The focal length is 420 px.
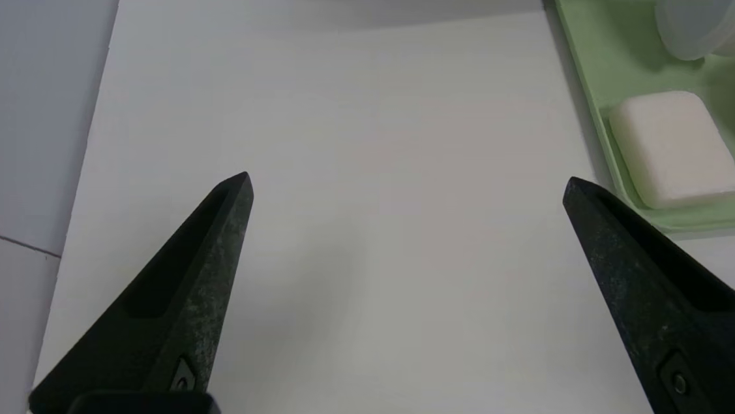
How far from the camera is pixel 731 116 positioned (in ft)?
1.038

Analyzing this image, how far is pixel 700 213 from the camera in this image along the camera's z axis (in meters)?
0.290

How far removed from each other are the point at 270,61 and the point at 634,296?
367mm

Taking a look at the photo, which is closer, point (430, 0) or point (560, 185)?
point (560, 185)

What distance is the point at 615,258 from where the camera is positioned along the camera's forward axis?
9.6 centimetres

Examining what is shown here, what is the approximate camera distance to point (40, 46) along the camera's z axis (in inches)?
13.18

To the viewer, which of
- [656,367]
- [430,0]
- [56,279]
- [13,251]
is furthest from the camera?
[430,0]

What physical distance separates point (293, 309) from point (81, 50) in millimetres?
310

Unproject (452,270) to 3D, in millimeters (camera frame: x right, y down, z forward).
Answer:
(60, 44, 296)

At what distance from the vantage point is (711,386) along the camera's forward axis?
0.067 metres

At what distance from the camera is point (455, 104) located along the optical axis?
0.349m

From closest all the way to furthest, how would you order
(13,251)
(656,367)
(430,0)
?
(656,367) → (13,251) → (430,0)

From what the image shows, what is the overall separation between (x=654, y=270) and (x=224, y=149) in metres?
0.330

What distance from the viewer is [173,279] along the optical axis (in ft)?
0.272

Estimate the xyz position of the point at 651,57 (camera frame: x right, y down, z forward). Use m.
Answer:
(0.241, -0.127, 0.345)

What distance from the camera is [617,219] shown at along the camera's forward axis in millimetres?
100

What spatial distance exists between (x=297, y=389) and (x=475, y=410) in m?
0.114

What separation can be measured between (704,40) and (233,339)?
0.406m

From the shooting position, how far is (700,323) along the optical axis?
71 millimetres

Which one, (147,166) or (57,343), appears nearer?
(57,343)

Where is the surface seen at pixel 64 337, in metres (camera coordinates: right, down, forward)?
(-0.218, 0.094, 0.307)

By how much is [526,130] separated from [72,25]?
0.403 m

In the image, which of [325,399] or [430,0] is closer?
[325,399]
